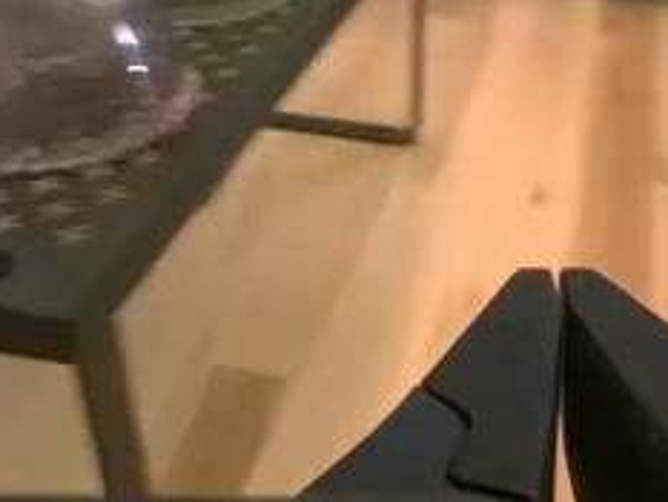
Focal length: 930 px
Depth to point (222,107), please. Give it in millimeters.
About 255 mm
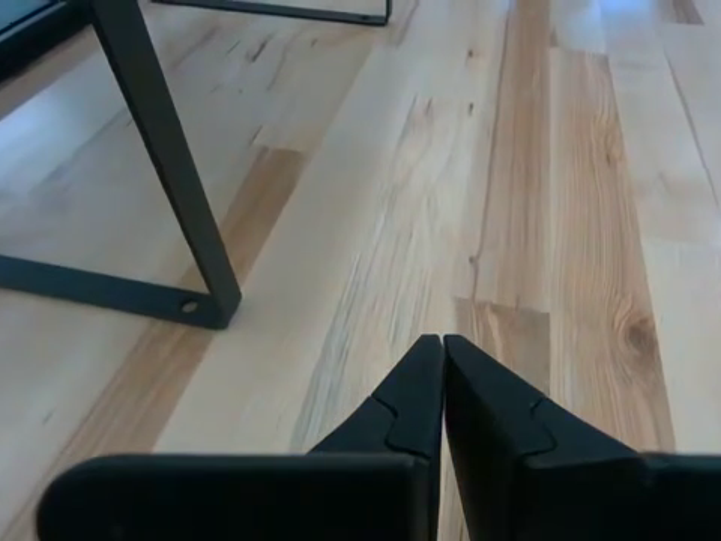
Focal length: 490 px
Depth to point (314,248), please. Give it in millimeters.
About 236 mm
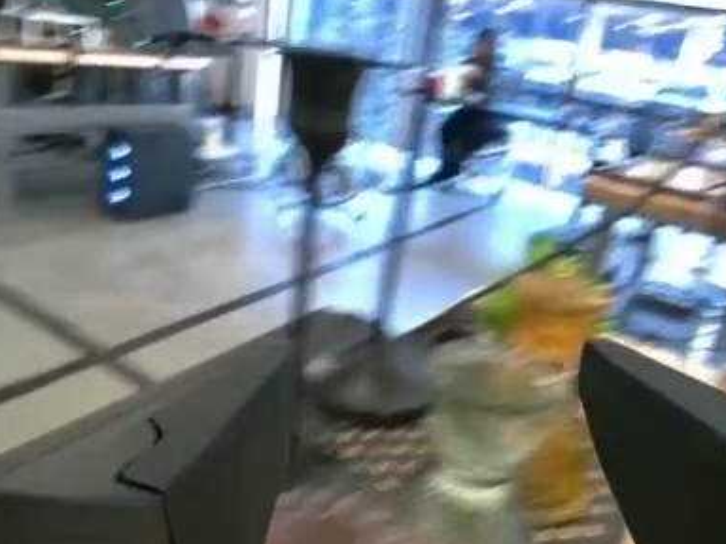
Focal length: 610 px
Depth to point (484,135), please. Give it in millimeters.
About 3611 mm
